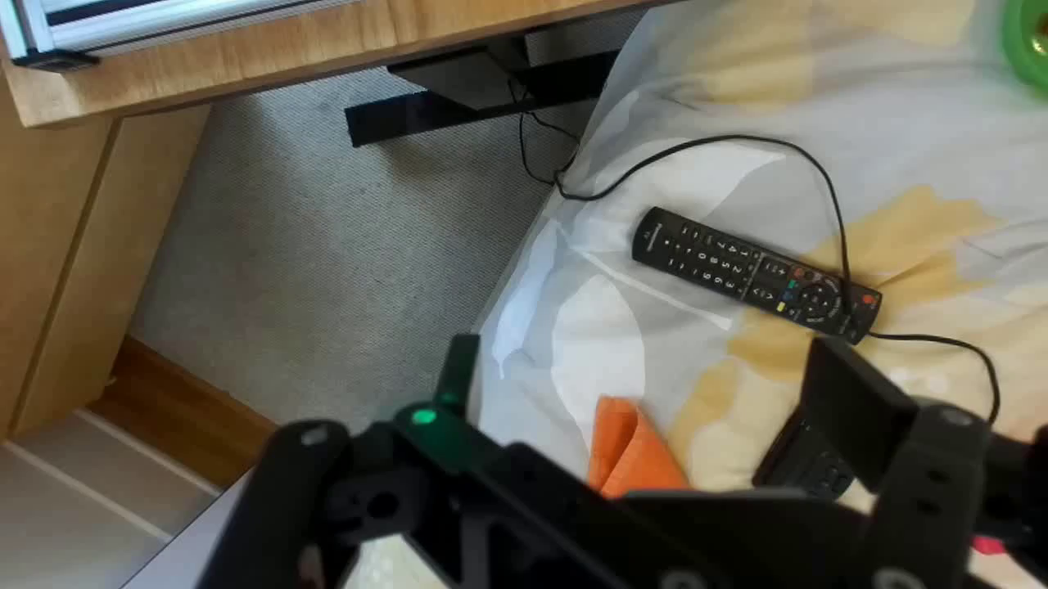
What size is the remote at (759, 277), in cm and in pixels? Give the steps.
Physical span ≈ 21.2 cm
Edge pixels: (637, 230), (873, 321)
Span in the image = √((873 − 637)² + (321 − 230)²) = 253 px
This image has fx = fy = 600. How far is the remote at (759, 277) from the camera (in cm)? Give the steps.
Depth = focal length × physical span / span in the image = 600 × 21.2 / 253 = 50.3 cm
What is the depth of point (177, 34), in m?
0.422
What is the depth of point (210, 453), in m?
1.465
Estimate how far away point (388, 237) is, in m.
1.376
